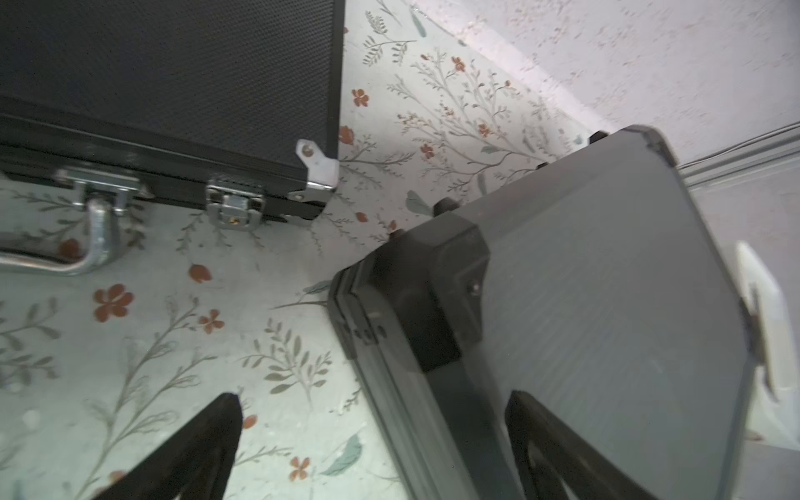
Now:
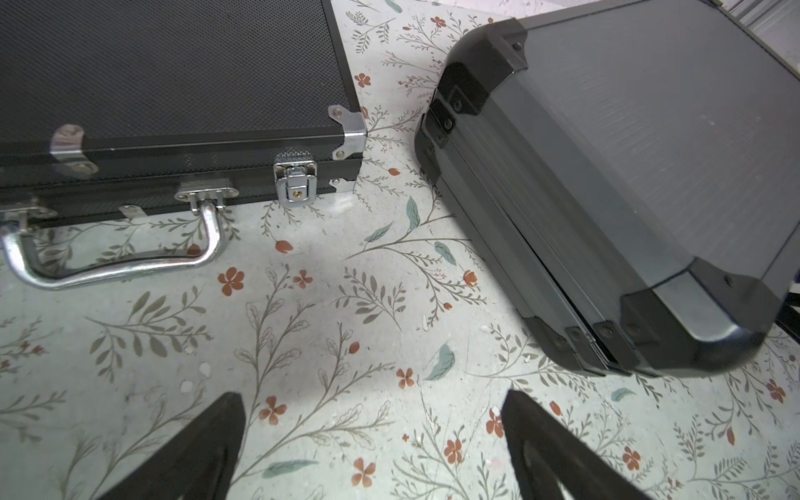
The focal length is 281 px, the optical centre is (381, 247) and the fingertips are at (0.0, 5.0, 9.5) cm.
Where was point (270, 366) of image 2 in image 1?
[130, 429]
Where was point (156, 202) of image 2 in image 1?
[28, 171]
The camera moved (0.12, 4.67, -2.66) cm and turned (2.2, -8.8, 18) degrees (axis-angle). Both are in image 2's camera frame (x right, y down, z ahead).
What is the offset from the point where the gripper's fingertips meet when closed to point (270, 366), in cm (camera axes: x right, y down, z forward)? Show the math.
In image 1: (130, 429)
Lens distortion: small
With the camera's turn undone = (130, 429) rotated by (-2.2, 8.8, -18) degrees = (254, 484)
Disparity in y = 484 - 366 = 118 px
Pixels from centre = 484 - 247 = 237 px
Depth = (focal length * move down - pixels from centre * move ahead) / disparity = (281 * 4.67 - 237 * (-2.66)) / 118 = (1312.27 - (-630.42)) / 118 = 1942.69 / 118 = 16.5 cm
Right of the camera ~ -6.5 cm
Down from the camera ~ 6.5 cm
From the fingertips = (right, down, depth) - fingertips = (-6.5, 6.5, 16.5) - (0.0, 5.0, 9.5) = (-6.5, 1.5, 7.0) cm
Between the fingers? no
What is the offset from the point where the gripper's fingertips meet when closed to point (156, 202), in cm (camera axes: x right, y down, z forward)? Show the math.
In image 1: (28, 171)
Lens distortion: small
With the camera's turn undone = (28, 171) rotated by (-2.2, 8.8, -18) degrees = (119, 282)
Disparity in y = 282 - 202 = 80 px
Pixels from centre = 282 - 247 = 35 px
Depth = (focal length * move down - pixels from centre * move ahead) / disparity = (281 * 4.67 - 35 * (-2.66)) / 80 = (1312.27 - (-93.1)) / 80 = 1405.37 / 80 = 17.6 cm
Right of the camera = (x - centre x) * depth / focal length = (156 - 381) * 17.6 / 281 = -14.1 cm
Down from the camera = (y - centre y) * depth / focal length = (202 - 247) * 17.6 / 281 = -2.8 cm
From the fingertips = (right, down, depth) - fingertips = (-14.1, -2.8, 17.6) - (0.0, 5.0, 9.5) = (-14.1, -7.8, 8.1) cm
Between the fingers? no
